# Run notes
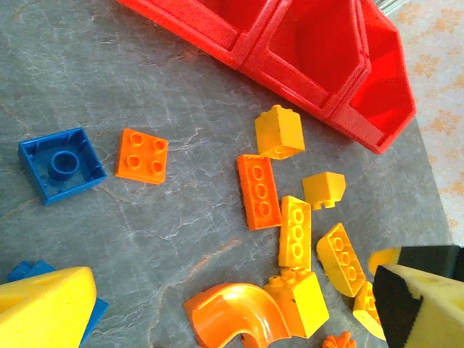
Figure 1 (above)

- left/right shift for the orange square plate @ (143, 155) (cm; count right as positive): -6.0
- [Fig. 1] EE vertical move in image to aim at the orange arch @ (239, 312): down
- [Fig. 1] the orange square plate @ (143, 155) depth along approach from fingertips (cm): 10.7
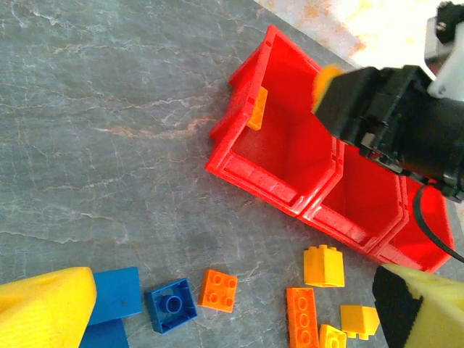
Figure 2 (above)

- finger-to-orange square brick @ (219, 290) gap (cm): 18.1
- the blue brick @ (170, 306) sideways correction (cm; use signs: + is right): -4.9
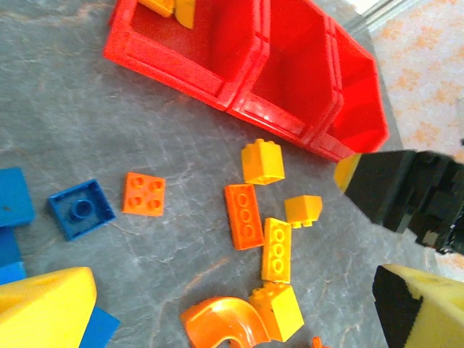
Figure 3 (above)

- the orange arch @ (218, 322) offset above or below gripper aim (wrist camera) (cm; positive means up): -14.5
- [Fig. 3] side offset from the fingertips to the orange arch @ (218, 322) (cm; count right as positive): -1.1
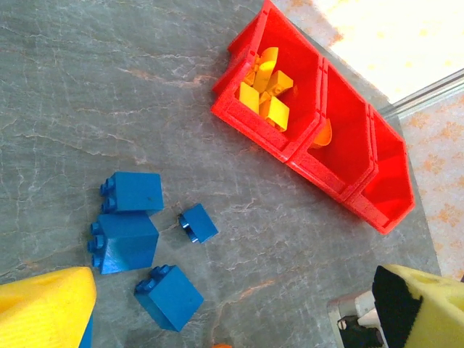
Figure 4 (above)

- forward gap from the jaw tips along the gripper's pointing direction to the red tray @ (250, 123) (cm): 25.9
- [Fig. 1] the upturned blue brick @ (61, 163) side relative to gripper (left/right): left
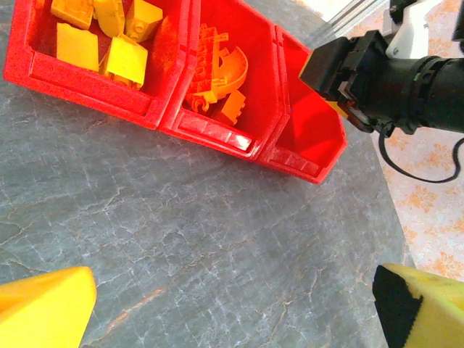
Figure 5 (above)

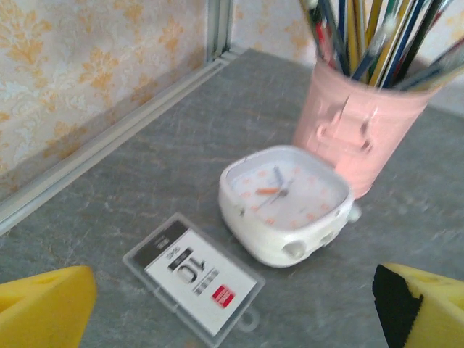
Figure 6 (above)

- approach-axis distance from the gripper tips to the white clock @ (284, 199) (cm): 12.1
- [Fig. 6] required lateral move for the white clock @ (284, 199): right
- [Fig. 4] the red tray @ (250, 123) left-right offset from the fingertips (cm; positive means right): +2.1
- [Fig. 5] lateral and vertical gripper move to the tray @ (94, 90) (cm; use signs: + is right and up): [-11.3, +3.3]
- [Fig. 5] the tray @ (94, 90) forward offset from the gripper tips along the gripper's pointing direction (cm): 16.8
